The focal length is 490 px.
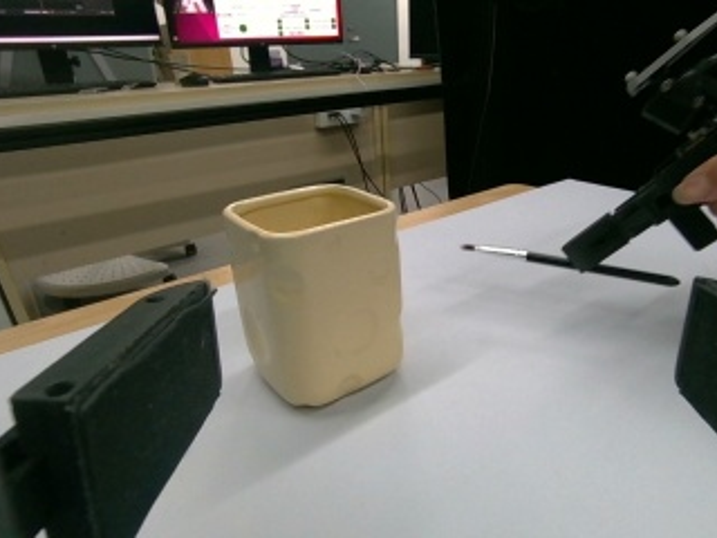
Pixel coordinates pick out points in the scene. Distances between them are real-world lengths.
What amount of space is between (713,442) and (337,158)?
1.571 metres

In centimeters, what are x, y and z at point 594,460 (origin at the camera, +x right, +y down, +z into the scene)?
(11.5, 9.3, 22.7)

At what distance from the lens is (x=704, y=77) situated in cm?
26.7

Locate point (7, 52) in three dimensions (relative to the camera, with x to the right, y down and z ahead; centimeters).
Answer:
(-122.0, -75.6, 177.3)

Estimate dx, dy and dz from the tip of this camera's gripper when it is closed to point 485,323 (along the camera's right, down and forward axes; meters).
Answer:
(0.075, 0.034, 0.243)

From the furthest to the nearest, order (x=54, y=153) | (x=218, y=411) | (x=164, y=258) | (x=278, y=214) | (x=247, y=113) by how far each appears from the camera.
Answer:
(x=164, y=258)
(x=54, y=153)
(x=247, y=113)
(x=278, y=214)
(x=218, y=411)

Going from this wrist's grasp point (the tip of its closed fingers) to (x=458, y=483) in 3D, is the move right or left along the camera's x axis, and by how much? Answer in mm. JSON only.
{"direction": "right", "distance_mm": 28}

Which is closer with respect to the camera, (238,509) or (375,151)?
(238,509)

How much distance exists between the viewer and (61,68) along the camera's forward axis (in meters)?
1.622

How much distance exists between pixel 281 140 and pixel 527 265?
1267 millimetres

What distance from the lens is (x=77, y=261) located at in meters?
1.372

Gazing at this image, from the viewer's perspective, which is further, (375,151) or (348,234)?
(375,151)

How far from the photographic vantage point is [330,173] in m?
1.715

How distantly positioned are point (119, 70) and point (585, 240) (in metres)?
2.090

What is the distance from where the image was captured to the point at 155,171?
140.2 cm

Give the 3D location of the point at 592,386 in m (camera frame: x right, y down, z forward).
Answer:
(0.139, 0.070, 0.278)

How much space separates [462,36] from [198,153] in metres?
0.878

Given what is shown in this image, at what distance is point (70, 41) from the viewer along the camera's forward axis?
4.980 feet

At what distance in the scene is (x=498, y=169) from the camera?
164.6 centimetres

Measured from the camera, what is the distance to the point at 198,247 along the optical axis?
2.297 m

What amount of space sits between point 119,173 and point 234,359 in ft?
3.950

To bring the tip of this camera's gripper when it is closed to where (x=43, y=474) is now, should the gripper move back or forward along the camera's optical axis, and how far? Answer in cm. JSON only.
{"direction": "back", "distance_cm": 5.2}

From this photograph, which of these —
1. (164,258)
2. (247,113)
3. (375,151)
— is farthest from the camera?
(164,258)

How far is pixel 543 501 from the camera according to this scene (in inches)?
8.28

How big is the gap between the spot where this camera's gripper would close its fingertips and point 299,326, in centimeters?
15.0

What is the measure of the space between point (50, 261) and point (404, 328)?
129.5cm

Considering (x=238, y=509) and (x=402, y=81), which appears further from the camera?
(x=402, y=81)
